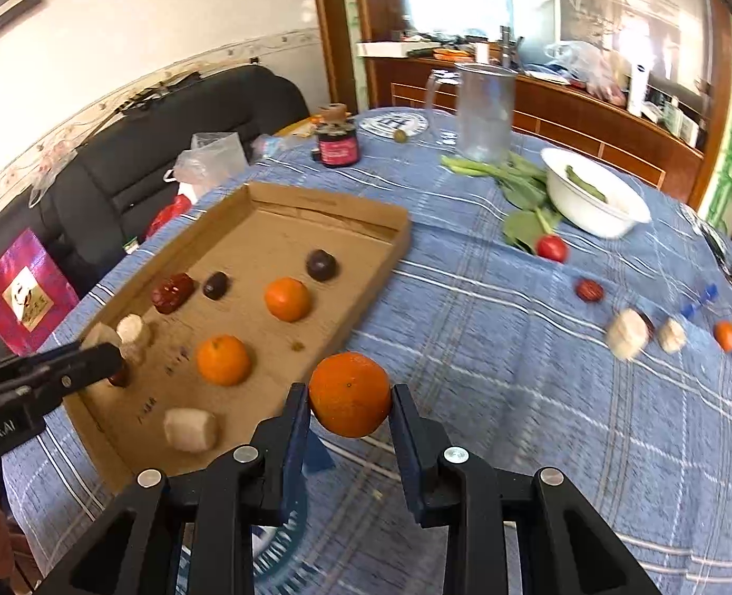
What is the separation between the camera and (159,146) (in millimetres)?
850

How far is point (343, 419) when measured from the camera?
104 mm

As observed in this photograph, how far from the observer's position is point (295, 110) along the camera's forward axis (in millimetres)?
1180

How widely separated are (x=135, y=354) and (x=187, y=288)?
0.079m

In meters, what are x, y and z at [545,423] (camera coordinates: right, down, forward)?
(0.119, 0.081, 0.176)

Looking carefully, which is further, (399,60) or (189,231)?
(399,60)

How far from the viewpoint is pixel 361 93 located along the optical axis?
132.5cm

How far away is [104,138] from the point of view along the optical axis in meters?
0.721

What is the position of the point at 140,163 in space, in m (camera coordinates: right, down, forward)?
(-0.740, -0.457, 0.821)

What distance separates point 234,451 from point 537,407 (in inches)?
7.45

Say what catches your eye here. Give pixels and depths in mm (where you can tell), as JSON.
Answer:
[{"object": "small orange", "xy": [726, 335]}, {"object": "cherry tomato", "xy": [552, 248], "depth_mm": 260}, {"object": "red date", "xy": [589, 290], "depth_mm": 236}, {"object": "clear jug", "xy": [485, 118]}, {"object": "white bowl", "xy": [596, 198]}, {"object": "dark jar", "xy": [338, 147], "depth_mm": 410}]

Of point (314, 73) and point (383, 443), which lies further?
point (314, 73)

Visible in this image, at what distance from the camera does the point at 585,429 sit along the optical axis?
0.169m

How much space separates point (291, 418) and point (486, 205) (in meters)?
0.322

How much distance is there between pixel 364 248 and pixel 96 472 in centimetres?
30.7

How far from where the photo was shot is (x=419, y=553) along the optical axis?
0.133 metres

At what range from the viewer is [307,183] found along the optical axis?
0.386 metres

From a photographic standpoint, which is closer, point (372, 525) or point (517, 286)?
point (372, 525)
